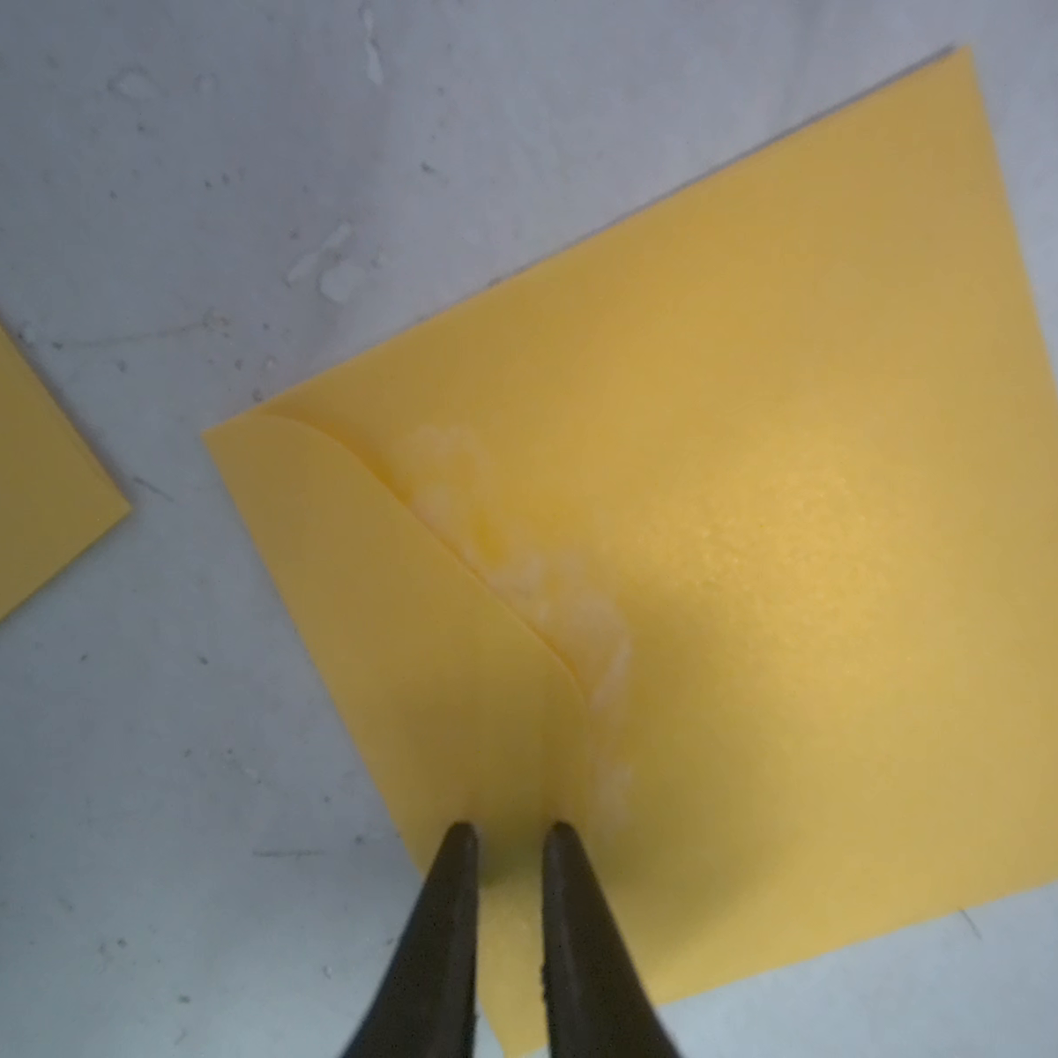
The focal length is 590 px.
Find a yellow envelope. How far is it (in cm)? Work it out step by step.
Location: (830, 513)
Opposite edges: (583, 242), (916, 922)
Apparent span = √((916 − 583)² + (922 − 242)²) = 757 px
Actual span ≈ 11.1 cm
Depth = focal length × actual span / apparent span = 590 × 11.1 / 757 = 8.7 cm
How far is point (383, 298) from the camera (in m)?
0.084
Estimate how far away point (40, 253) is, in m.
0.086
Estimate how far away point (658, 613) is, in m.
0.088
